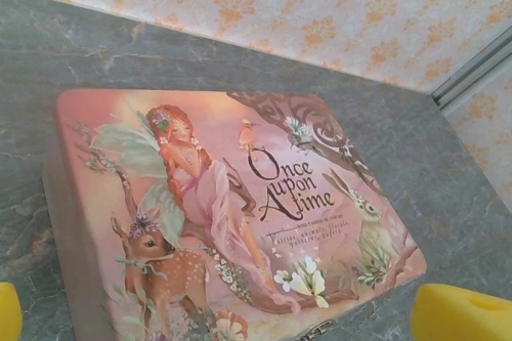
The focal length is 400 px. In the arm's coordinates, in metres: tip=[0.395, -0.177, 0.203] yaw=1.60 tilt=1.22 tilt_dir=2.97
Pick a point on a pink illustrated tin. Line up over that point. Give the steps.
Pink illustrated tin: pixel (225, 215)
Where the gripper would land: below the picture
Gap right in the picture ≈ 0.060 m
Gap up in the picture ≈ 0.099 m
Picture right, in the arm's axes = (cos(yaw), sin(yaw)) = (cos(1.60), sin(1.60)) = (-0.029, 1.000)
Picture up, in the arm's axes = (-sin(yaw), cos(yaw)) = (-1.000, -0.029)
Move = gap right * picture right + gap up * picture up = 0.060 * (-0.029, 1.000) + 0.099 * (-1.000, -0.029) = (-0.101, 0.057) m
Target = tip + move = (0.395, -0.177) + (-0.101, 0.057) = (0.294, -0.120) m
Length of the move = sqrt((-0.101)^2 + 0.057^2) = 0.116 m
Lined up before moving (within 0.02 m)? 0.116 >= 0.02, so no
